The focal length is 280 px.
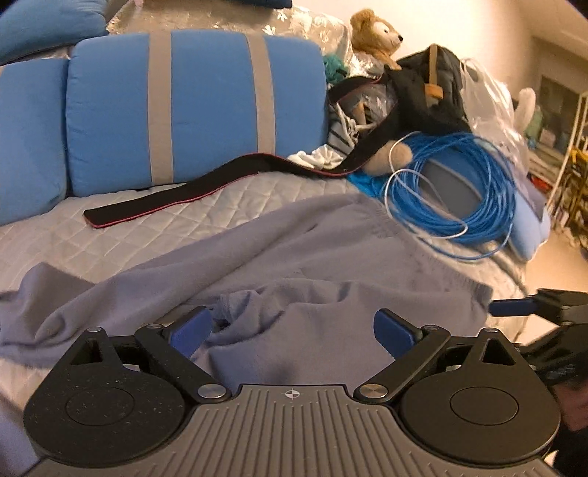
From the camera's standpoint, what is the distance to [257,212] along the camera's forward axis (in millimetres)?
435

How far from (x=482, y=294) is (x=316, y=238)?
25.9cm

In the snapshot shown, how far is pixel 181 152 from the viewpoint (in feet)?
1.50

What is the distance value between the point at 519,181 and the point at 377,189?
411 millimetres

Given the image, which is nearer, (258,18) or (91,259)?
(91,259)

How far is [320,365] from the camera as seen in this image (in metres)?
0.21

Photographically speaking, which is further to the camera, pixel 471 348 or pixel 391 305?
pixel 391 305

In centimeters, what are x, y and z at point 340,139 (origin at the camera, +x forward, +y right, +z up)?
(62.1, 11.5, 26.1)

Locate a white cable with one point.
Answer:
(446,237)

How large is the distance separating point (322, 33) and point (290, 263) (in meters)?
0.71

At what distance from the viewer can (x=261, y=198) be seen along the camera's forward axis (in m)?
0.46

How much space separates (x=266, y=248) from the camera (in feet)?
1.09

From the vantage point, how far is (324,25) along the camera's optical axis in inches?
23.64

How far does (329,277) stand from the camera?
0.31 meters

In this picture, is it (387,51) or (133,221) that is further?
(387,51)

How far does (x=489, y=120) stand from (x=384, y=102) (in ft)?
1.54

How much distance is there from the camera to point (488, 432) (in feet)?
0.12

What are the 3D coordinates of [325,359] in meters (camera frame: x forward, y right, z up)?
(0.212, 0.027, -0.092)
